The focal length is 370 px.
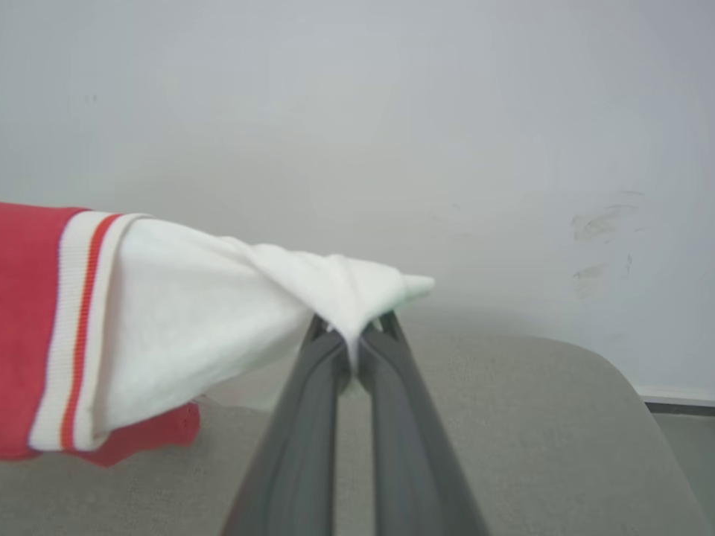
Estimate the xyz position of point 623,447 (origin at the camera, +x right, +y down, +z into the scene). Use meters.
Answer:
(0.277, 0.187, 0.375)

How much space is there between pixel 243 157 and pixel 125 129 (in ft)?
0.56

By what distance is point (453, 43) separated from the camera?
16.34 inches

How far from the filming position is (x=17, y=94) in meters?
0.48

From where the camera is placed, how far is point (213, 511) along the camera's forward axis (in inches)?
11.99

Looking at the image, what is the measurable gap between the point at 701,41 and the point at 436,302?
47.8 cm

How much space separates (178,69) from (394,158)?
30.1 cm

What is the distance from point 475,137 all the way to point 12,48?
62.6cm

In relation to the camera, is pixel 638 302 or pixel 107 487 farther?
pixel 638 302

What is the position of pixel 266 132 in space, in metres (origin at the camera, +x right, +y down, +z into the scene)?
(-0.125, -0.186, 0.491)

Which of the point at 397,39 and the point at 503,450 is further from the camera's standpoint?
the point at 397,39

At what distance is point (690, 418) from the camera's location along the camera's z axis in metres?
0.68

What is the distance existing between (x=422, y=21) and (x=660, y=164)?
1.193 feet

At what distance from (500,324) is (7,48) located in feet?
2.80

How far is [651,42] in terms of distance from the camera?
1.302 feet

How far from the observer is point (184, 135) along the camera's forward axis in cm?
50.2

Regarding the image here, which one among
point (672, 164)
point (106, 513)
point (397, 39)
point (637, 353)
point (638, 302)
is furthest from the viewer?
point (637, 353)

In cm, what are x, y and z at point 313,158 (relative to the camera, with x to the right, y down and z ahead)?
(-6.3, -15.5, 50.8)

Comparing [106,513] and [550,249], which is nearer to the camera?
[106,513]

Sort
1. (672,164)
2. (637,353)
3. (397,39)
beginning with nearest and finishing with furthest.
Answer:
(397,39) < (672,164) < (637,353)

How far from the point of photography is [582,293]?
606 mm

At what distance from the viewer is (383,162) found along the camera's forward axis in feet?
1.65

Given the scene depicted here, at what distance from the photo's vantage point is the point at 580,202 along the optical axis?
514mm
